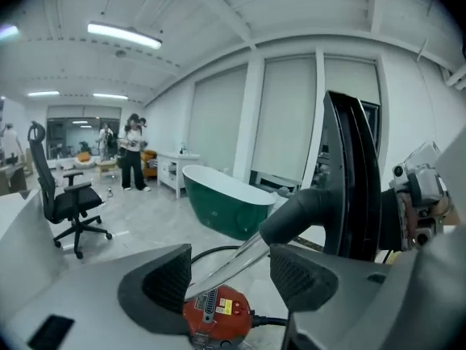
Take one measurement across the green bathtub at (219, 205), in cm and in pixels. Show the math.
Real size ≈ 78.2 cm
Opposite edges: (210, 229), (232, 177)
Apparent size = √((232 - 210)² + (229 - 177)²) = 56 px
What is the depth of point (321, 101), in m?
1.010
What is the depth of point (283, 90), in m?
1.377
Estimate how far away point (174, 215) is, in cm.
157.6
